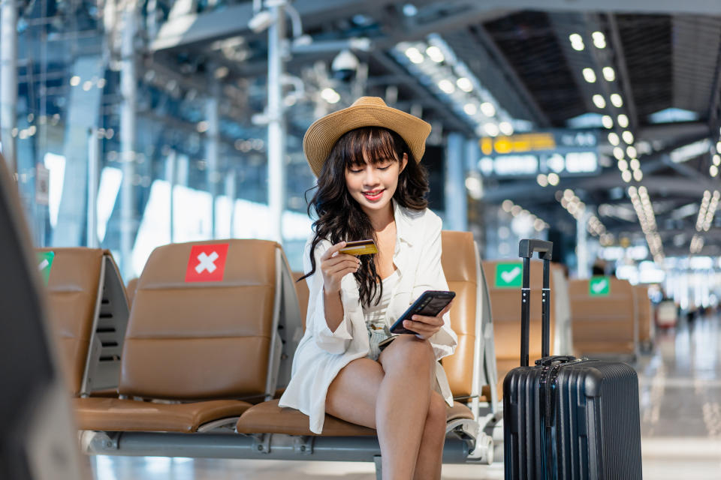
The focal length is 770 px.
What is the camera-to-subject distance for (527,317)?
98.1 inches

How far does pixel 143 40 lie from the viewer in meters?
11.2

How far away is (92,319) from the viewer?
124 inches

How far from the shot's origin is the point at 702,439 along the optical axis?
448 centimetres

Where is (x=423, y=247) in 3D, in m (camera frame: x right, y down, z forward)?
(0.20, 0.03, 2.48)

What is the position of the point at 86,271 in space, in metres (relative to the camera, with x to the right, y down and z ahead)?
(-1.13, 0.13, 3.20)

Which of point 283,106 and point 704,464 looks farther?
point 283,106

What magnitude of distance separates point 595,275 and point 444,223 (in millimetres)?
10363

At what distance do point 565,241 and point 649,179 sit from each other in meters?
4.18

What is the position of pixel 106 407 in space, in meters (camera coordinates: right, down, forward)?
(-0.87, 0.57, 2.65)

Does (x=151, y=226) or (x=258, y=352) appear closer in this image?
(x=258, y=352)

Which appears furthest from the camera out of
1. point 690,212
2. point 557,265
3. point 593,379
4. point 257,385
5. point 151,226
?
point 690,212

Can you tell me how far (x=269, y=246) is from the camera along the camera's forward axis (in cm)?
307

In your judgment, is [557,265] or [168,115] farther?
[168,115]

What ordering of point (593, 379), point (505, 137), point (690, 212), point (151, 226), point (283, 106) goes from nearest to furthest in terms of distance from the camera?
point (593, 379), point (283, 106), point (151, 226), point (505, 137), point (690, 212)

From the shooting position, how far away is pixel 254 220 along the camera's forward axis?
13.8 m

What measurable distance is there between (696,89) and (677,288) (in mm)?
43153

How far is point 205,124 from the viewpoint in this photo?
1391 cm

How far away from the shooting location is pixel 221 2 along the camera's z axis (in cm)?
1195

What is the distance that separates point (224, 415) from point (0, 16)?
5890 millimetres

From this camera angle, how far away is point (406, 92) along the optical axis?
1745 centimetres

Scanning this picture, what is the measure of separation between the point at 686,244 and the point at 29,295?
183 ft

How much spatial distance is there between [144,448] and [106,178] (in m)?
8.32
